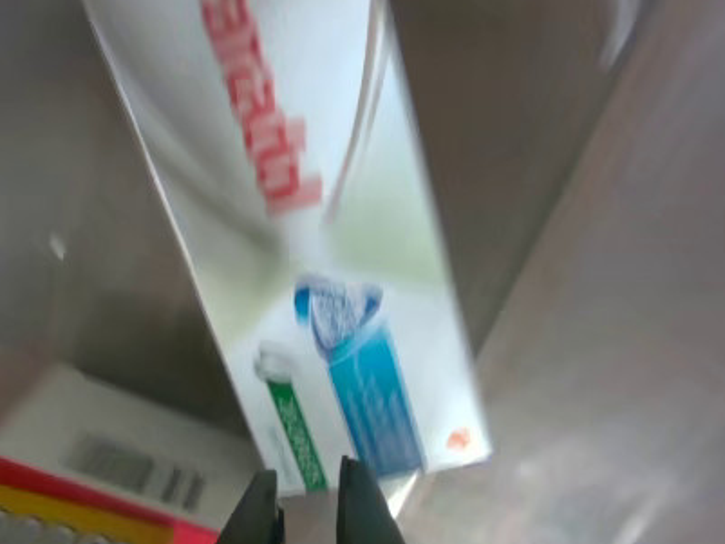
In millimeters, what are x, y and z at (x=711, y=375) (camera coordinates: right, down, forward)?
(89, 27, 163)

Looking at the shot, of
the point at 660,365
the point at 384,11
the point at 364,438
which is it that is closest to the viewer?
the point at 384,11

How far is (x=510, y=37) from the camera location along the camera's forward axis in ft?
0.443

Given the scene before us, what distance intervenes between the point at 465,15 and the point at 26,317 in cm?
13.4

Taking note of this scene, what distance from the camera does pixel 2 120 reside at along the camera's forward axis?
134 mm

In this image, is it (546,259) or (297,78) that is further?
(546,259)

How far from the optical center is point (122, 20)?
10.4 cm

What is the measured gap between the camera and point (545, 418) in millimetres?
165

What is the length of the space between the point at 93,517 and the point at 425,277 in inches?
3.41

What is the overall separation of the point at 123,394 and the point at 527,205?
114 mm

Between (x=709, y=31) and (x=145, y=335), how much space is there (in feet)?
0.492

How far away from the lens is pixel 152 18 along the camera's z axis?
10.3cm

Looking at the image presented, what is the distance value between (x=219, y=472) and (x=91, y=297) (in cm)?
5.7

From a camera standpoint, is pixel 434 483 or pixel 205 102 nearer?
pixel 205 102

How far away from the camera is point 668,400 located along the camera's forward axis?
165mm

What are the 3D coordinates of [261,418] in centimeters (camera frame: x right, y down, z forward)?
(-2.3, 3.3, 13.1)

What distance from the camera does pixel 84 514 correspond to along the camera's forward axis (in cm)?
11.7

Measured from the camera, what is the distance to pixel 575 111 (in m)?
0.141

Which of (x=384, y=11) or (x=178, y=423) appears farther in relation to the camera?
(x=178, y=423)

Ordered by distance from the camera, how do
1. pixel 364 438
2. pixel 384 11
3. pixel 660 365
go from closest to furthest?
1. pixel 384 11
2. pixel 364 438
3. pixel 660 365

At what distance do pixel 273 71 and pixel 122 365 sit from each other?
0.310ft

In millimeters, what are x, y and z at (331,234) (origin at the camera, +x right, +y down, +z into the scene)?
(-6, -7, 117)

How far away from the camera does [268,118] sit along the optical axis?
0.357 feet
